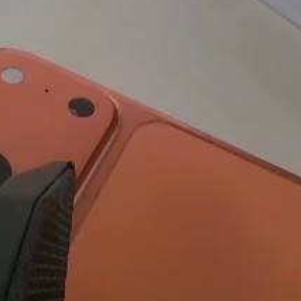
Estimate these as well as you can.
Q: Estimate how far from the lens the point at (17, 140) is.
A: 13.8 cm
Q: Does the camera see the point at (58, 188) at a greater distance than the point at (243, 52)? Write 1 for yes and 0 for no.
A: 0
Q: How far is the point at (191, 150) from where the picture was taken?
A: 15.4 cm
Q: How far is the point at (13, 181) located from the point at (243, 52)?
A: 14.4 cm
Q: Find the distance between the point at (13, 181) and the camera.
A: 8.9 cm
